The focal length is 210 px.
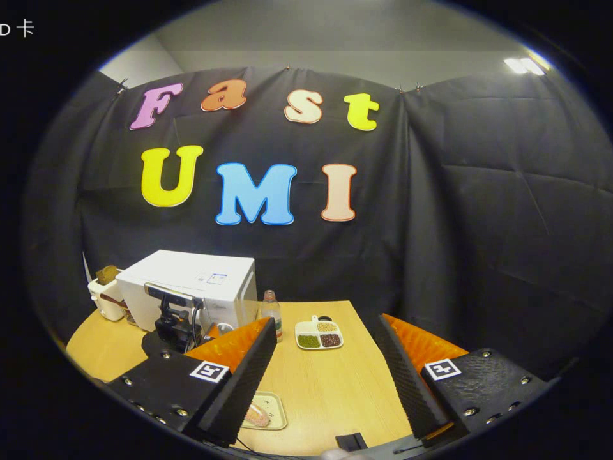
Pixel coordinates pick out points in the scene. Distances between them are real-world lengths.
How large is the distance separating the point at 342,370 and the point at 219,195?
87.4 cm

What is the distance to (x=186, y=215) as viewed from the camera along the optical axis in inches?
31.94

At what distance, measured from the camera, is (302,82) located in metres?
0.806

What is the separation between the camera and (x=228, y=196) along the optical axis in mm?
842

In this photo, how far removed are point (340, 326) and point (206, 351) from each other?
26.57 inches

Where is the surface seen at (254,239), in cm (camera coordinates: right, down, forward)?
(-23.4, 4.9, 89.7)

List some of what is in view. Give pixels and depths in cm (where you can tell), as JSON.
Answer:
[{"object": "wooden table", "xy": [330, 389], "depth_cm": 36.7}, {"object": "divided dish", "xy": [318, 336], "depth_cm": 58.6}, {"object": "small tray", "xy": [272, 413]}, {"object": "bottle", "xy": [271, 310], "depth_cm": 53.6}]

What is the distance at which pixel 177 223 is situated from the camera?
0.807 metres

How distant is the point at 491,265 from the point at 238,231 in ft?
3.365

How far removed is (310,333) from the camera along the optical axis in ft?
1.983

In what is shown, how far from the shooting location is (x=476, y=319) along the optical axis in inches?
19.22

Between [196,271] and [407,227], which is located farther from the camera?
[407,227]

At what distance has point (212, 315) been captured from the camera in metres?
0.432

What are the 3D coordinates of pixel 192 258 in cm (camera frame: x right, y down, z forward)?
(-40.6, 11.0, 63.7)

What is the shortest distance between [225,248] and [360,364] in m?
0.752

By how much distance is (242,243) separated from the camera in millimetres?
889

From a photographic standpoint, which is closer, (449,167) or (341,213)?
(449,167)
